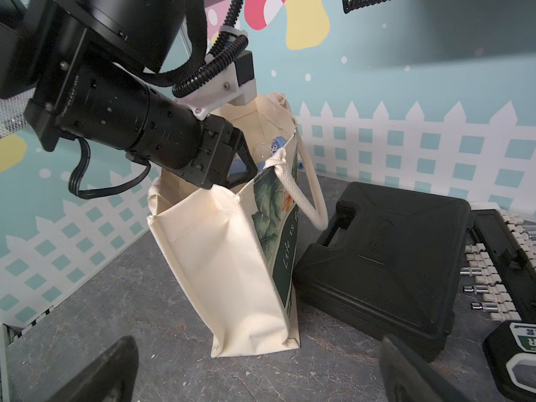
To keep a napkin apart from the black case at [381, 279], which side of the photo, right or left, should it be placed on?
Left
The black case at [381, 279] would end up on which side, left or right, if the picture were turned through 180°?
Left
